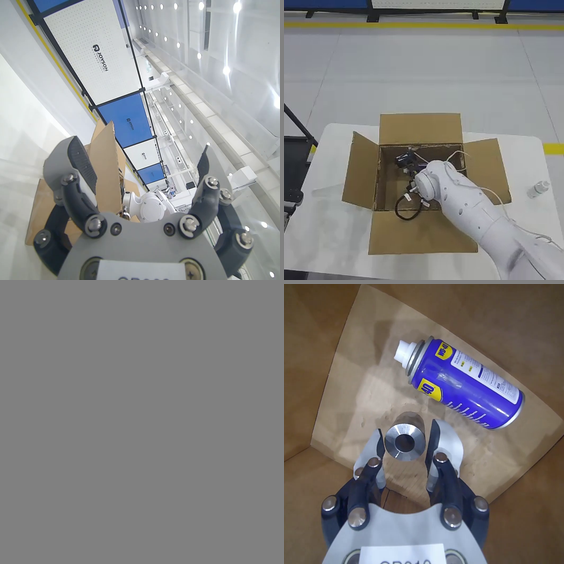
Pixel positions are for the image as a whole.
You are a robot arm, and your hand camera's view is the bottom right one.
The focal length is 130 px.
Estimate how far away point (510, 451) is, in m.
0.16
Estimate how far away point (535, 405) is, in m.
0.14
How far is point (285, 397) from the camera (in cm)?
11.4
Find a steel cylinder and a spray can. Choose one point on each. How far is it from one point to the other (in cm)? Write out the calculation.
Steel cylinder: pixel (404, 442), depth ≈ 10.7 cm
Spray can: pixel (465, 387), depth ≈ 10.8 cm
Offset in the image plane ≈ 7.0 cm
Depth offset = 10.8 − 10.7 = 0.1 cm
Total distance = √(offset in the image plane² + depth offset²) = √(7.0² + 0.1²) = 7.0 cm
